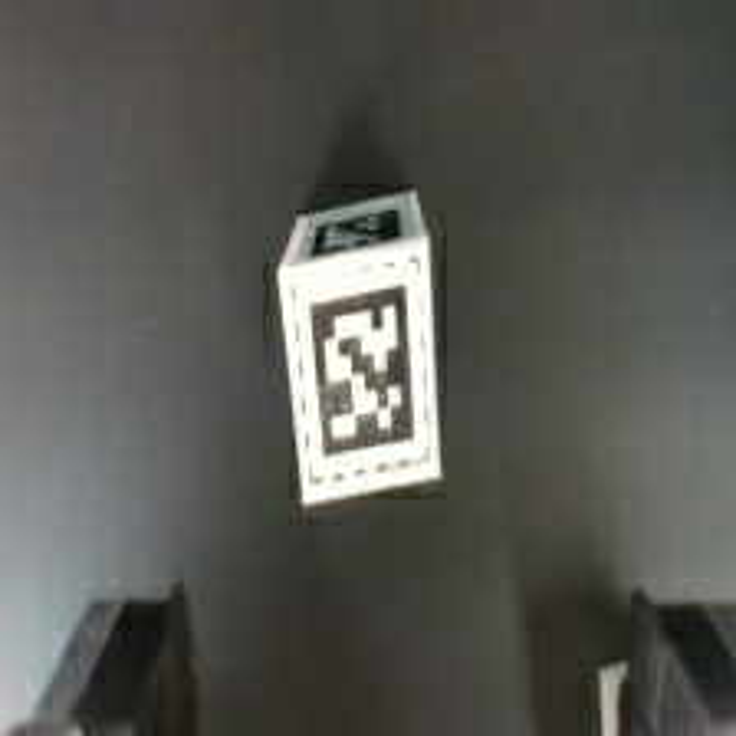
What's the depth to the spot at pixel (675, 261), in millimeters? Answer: 135 millimeters from the camera.
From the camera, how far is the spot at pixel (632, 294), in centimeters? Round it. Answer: 14 centimeters.
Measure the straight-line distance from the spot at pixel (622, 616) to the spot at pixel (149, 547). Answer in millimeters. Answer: It's about 140 millimeters.
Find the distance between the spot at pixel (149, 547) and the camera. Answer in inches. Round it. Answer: Its depth is about 6 inches.
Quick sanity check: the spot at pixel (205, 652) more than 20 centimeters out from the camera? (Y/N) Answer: N
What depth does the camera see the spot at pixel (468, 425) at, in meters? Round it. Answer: The camera is 0.14 meters from the spot at pixel (468, 425).
